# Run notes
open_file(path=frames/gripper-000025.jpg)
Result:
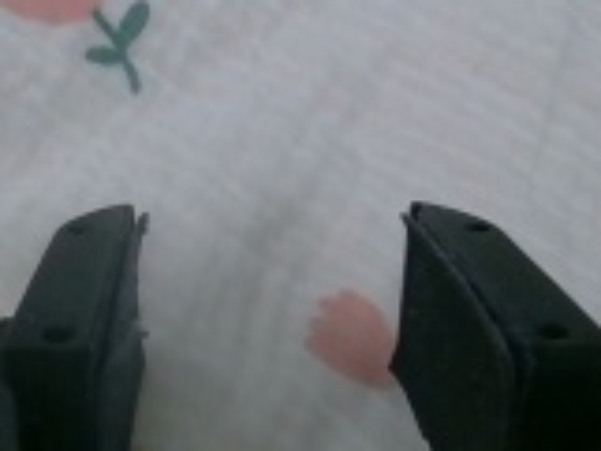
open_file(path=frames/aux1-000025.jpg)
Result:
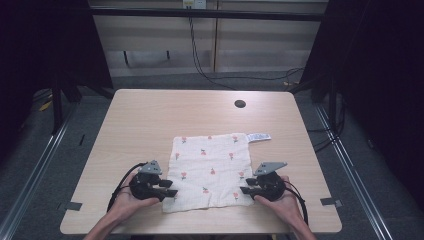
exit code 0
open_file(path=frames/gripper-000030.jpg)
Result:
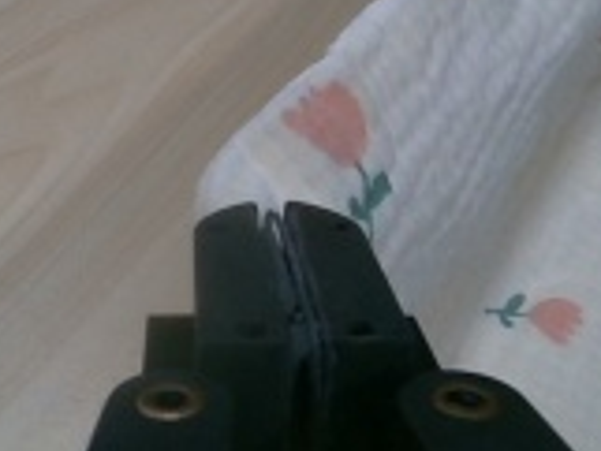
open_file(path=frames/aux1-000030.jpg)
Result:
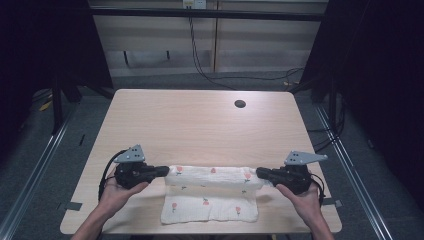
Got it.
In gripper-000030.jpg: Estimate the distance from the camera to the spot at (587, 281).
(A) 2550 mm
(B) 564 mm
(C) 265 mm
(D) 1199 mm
C
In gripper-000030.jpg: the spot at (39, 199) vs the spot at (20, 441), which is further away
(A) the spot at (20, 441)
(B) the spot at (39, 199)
B
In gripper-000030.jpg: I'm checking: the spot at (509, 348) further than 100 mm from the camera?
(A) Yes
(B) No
A
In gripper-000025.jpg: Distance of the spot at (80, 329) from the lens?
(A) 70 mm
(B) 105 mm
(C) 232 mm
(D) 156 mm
A
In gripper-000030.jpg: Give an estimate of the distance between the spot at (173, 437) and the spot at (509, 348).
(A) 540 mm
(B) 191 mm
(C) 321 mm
B
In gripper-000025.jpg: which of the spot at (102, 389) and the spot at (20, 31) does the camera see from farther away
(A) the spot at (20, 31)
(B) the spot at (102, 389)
A
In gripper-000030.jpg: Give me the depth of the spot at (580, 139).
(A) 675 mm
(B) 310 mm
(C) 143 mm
B
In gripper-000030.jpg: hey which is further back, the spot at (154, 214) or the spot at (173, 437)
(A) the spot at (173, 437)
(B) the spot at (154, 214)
B
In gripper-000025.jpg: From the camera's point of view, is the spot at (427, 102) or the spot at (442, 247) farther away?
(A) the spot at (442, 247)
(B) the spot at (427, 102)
B
